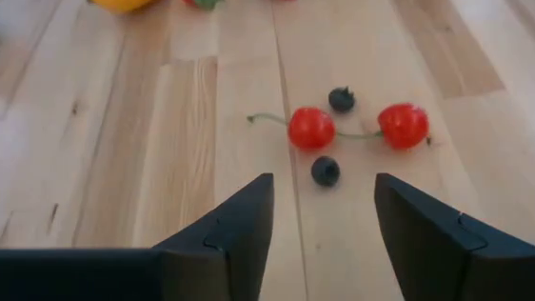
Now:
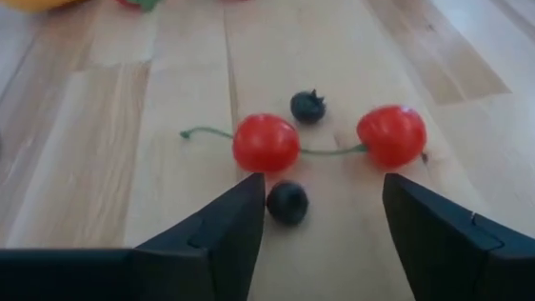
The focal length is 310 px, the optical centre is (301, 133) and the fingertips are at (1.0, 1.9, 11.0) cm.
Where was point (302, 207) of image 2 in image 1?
[335, 174]
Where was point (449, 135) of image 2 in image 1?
[450, 124]
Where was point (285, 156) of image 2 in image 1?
[324, 139]
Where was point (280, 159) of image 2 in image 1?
[321, 141]
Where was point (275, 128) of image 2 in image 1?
[318, 118]
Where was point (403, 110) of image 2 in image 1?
[412, 108]
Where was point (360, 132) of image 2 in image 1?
[380, 123]
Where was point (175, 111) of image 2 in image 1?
[241, 99]
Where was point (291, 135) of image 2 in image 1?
[329, 123]
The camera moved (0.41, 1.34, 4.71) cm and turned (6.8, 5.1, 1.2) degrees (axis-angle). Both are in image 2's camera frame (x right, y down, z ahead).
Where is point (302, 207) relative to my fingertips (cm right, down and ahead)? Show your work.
Match in image 1: (335, 174)
Lens distortion: small
Without the rotation = (335, 174) rotated by (-6.8, -5.1, -1.2) degrees = (309, 211)
Shift in x = 309 - 302 = 7 px, too small to triangulate
Estimated depth: about 11.0 cm
Right of the camera = (x - centre x) * depth / focal length = (302 - 301) * 11.0 / 310 = 0.0 cm
Down from the camera = (y - centre y) * depth / focal length = (207 - 133) * 11.0 / 310 = 2.6 cm
From the fingertips = (right, down, depth) - fingertips = (0.0, 2.6, 11.0) - (1.0, 1.9, 11.0) = (-1.0, 0.7, 0.0) cm
Between the fingers? yes
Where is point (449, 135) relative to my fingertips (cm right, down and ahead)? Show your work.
Match in image 1: (450, 124)
Lens distortion: small
Without the rotation = (450, 124) rotated by (-6.8, -5.1, -1.2) degrees = (418, 158)
Shift in x = 418 - 449 = -31 px
Pixels from centre = 418 - 301 = 117 px
Depth = (focal length * move right - pixels from centre * move ahead) / shift = (310 * 0.41 - 117 * 4.71) / (-31) = (127.1 - 551.07) / (-31) = -423.97 / (-31) = 13.7 cm
Right of the camera = (x - centre x) * depth / focal length = (449 - 301) * 13.7 / 310 = 6.5 cm
Down from the camera = (y - centre y) * depth / focal length = (135 - 133) * 13.7 / 310 = 0.1 cm
From the fingertips = (right, down, depth) - fingertips = (6.5, 0.1, 13.7) - (1.0, 1.9, 11.0) = (5.5, -1.8, 2.7) cm
Between the fingers? no
